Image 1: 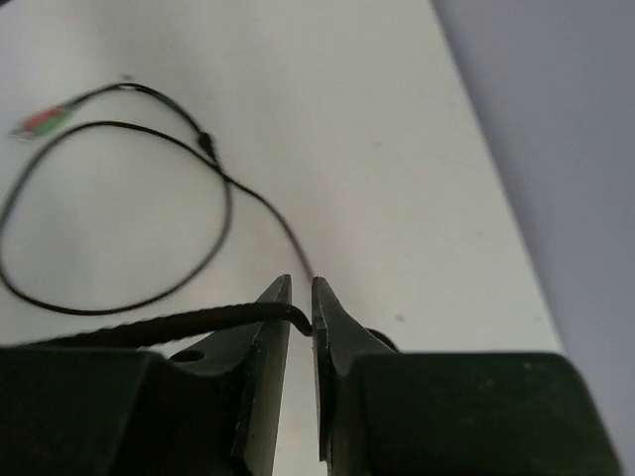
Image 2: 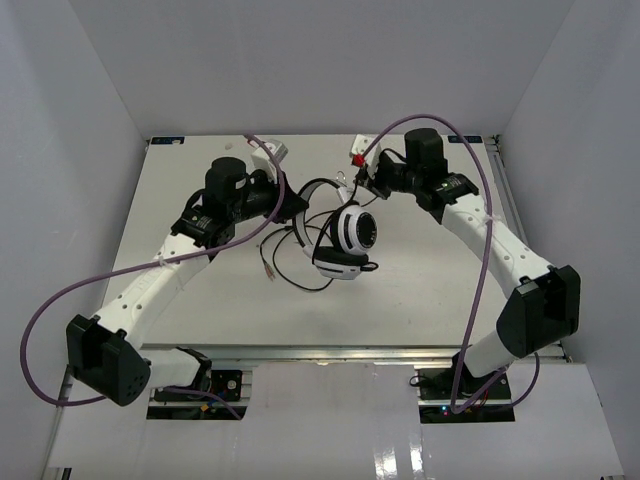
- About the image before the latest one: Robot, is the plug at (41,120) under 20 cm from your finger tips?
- no
